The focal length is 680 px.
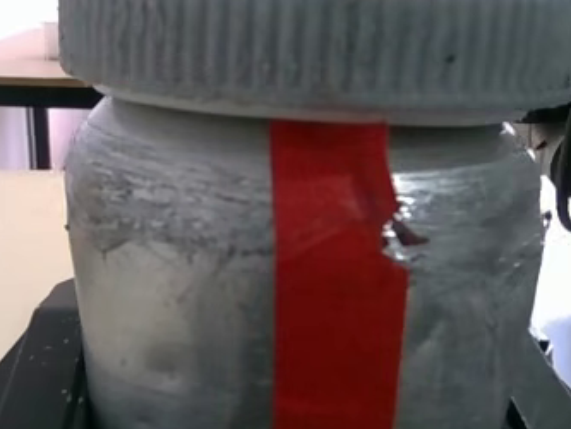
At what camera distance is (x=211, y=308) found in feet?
0.18

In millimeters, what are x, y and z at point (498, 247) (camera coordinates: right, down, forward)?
(19, 3, 63)

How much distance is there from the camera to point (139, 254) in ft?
0.19

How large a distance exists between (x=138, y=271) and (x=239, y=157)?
0.043 feet

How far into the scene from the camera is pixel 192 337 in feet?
0.19

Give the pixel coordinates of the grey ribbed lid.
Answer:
(323, 40)

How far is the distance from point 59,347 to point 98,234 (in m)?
0.02

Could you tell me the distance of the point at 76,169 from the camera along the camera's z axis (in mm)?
62

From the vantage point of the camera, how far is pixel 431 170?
61mm

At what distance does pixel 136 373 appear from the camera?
5.9cm

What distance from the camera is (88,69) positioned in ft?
0.20

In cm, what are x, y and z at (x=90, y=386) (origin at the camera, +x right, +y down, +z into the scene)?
(-1.9, 1.7, 6.5)

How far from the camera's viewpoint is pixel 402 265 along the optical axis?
58mm

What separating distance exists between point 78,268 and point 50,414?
1.4 cm

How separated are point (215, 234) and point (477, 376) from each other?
2.6 centimetres
